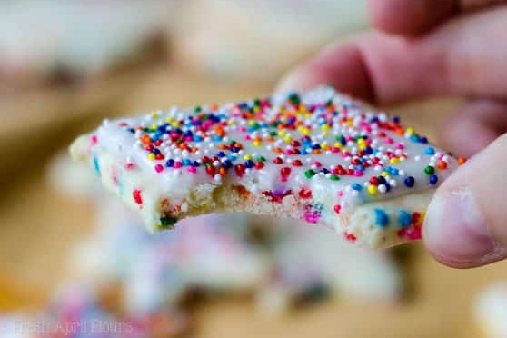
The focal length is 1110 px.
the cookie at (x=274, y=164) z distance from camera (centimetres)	18
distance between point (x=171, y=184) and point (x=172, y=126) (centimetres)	2
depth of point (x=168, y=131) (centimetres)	19
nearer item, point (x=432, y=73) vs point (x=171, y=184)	point (x=171, y=184)
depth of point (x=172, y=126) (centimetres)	19
